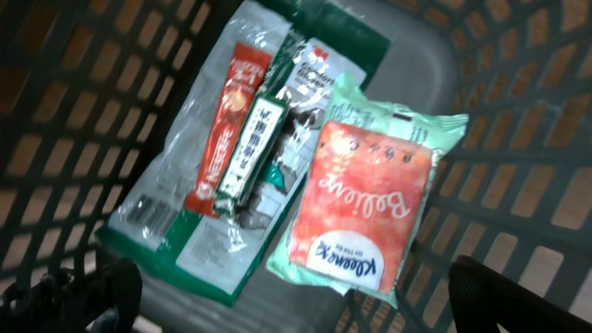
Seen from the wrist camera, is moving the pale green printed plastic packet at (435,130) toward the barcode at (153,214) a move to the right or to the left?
left
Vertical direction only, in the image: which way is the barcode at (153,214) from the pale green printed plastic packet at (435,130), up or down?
down
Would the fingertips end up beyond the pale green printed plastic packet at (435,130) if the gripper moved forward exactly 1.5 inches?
no
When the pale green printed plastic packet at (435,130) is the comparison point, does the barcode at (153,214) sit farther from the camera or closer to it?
farther
